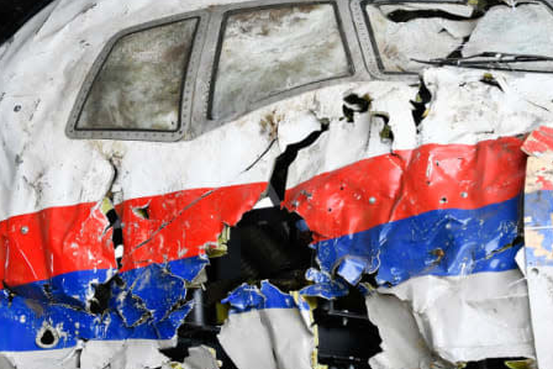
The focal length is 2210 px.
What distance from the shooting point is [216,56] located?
1151 centimetres

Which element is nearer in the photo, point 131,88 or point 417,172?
point 417,172

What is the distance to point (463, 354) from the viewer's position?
30.0 feet

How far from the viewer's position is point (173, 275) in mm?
10204

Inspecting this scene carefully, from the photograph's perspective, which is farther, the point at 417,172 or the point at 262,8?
the point at 262,8

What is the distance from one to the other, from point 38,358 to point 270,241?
142cm

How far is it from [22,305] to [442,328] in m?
2.52

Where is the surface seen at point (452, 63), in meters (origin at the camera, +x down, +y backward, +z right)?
(-0.62, -11.29, 0.90)

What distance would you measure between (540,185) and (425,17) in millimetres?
2846

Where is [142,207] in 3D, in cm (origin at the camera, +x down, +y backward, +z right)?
(11, -1064, -64)

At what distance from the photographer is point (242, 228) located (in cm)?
1039

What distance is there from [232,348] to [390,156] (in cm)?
113

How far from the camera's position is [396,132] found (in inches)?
399

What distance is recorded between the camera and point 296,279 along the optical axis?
33.2 feet

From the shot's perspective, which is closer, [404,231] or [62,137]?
[404,231]

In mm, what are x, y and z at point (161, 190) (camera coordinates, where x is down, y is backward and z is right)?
(30, -10624, -552)

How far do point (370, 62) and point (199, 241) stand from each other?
57.2 inches

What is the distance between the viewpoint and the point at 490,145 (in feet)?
32.6

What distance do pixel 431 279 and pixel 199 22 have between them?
3.04m

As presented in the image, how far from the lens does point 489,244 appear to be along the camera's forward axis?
9.41 metres

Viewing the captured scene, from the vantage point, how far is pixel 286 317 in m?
9.79
